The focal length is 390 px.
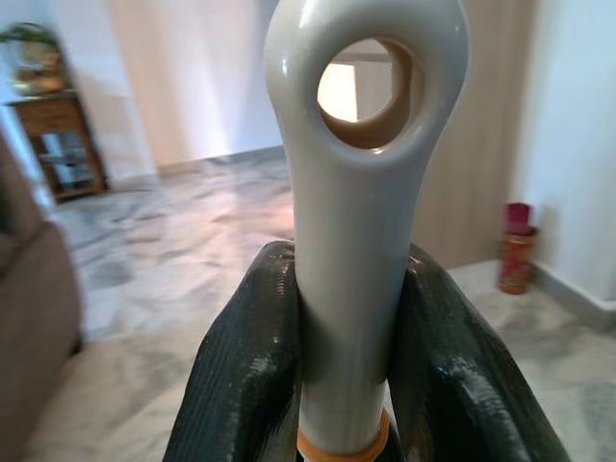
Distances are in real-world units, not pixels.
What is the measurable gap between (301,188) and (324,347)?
0.03 metres

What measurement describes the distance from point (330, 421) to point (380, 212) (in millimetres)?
52

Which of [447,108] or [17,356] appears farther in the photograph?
[17,356]

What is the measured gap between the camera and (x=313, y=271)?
0.219 ft

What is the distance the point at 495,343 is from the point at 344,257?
0.03 metres

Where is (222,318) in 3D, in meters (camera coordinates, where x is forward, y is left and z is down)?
(0.072, 0.016, 0.016)

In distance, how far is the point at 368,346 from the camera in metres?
0.07

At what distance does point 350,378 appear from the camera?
0.255 feet

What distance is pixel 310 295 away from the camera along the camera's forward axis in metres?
0.07

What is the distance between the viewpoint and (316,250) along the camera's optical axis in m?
0.07

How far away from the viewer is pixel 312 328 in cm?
7.3

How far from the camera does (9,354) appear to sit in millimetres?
815

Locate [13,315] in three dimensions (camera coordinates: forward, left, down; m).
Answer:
(0.837, 0.640, 0.187)

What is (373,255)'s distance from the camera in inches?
2.49

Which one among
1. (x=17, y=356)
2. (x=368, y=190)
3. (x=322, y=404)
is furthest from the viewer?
(x=17, y=356)

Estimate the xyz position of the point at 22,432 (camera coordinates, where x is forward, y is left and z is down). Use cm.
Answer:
(84.1, 62.2, 44.1)

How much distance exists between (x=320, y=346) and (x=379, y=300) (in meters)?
0.01

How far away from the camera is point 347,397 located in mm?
81

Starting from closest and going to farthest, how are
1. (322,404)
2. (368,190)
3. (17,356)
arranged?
(368,190), (322,404), (17,356)

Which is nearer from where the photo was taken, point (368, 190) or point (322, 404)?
point (368, 190)

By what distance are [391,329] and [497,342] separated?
0.062ft

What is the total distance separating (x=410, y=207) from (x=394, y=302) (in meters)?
0.02

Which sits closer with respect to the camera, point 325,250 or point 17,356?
point 325,250
